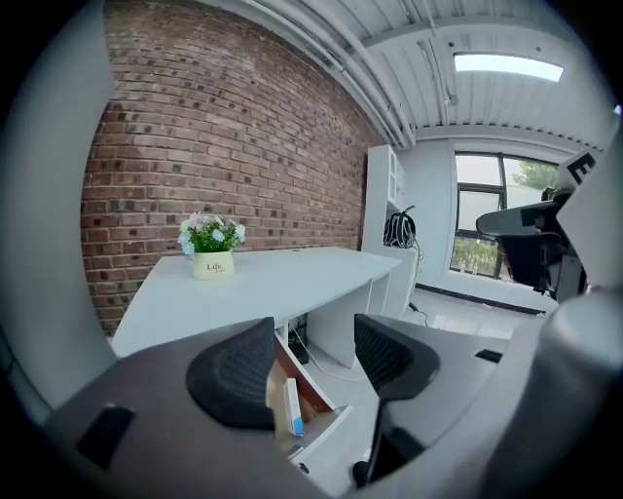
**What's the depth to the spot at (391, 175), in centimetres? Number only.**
144.8

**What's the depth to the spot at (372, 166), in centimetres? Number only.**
147.8

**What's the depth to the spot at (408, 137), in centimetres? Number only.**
187.1

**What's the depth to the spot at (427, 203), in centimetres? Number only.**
209.0

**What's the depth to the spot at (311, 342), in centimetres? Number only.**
103.5

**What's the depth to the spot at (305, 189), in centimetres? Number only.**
101.4

